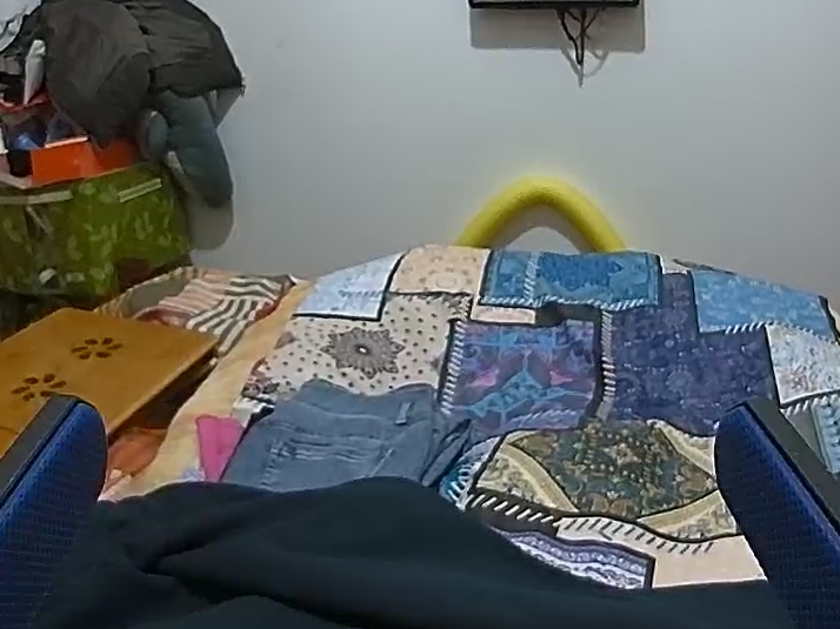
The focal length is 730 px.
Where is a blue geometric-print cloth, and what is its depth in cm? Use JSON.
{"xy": [517, 278], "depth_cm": 102.9}
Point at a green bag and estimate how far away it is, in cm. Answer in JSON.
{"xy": [78, 240], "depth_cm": 166.9}
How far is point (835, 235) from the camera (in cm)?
158.7
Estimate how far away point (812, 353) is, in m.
0.74
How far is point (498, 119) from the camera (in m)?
1.77
